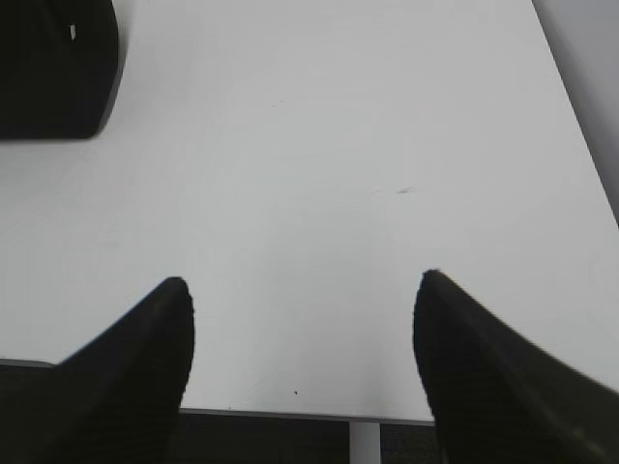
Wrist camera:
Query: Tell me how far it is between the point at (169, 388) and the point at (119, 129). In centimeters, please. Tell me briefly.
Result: I'd say 37.0 cm.
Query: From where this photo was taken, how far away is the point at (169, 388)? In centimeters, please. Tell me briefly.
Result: The camera is 10.2 cm from the point at (169, 388).
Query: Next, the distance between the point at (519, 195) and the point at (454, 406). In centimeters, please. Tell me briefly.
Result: My estimate is 33.9 cm.
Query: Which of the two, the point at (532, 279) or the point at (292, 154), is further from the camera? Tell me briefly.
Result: The farther one is the point at (292, 154).
